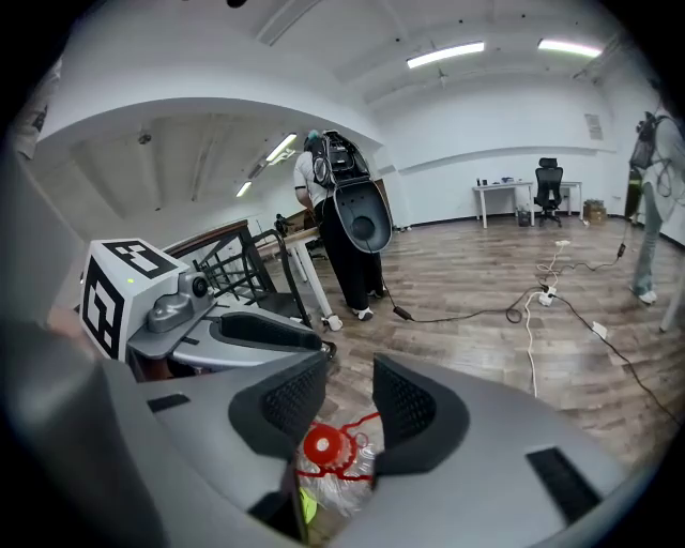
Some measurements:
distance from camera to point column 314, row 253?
156.6in.

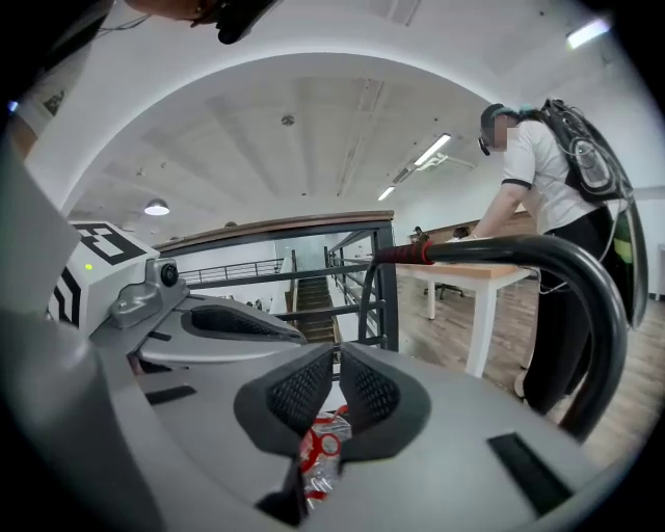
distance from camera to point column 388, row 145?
124.6in.

